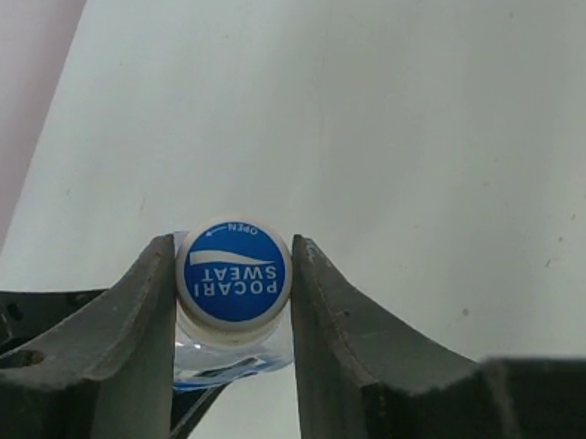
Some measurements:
> What distance is the point at column 479, row 238 from the camera at?
15.4 inches
> Pick the farther one: the point at column 420, row 17 or the point at column 31, row 399.
The point at column 420, row 17
> Depth-wise, the point at column 76, row 427 or the point at column 297, row 292: which comes first?
The point at column 76, row 427
